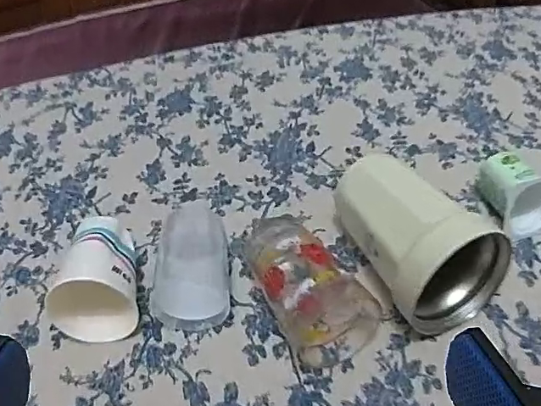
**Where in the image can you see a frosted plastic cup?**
(192,265)

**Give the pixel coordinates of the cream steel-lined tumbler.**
(424,253)

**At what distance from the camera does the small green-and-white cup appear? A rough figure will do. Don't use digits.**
Fifteen inches.

